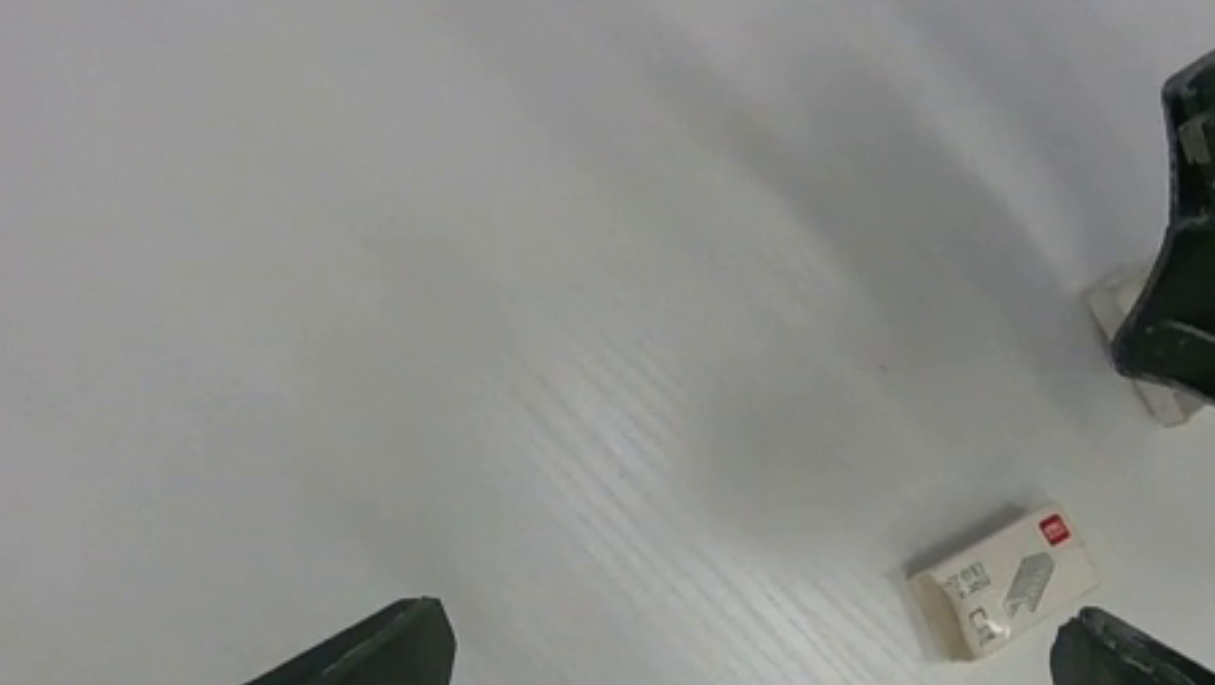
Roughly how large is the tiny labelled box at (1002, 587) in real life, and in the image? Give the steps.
True size ≈ 5.4 cm
Edges: (932, 625), (1083, 545)
Size in the image = sqrt((1083 - 932)^2 + (625 - 545)^2) = 171 px
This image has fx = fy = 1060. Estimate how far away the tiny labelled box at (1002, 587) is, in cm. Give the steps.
Distance from the camera = focal length * true size / size in the image = 1060 * 5.4 / 171 = 33.5 cm
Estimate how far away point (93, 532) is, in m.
0.246
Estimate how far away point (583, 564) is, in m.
0.288
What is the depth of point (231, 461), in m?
0.259
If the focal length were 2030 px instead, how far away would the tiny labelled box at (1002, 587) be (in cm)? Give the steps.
Distance from the camera = focal length * true size / size in the image = 2030 * 5.4 / 171 = 64.1 cm
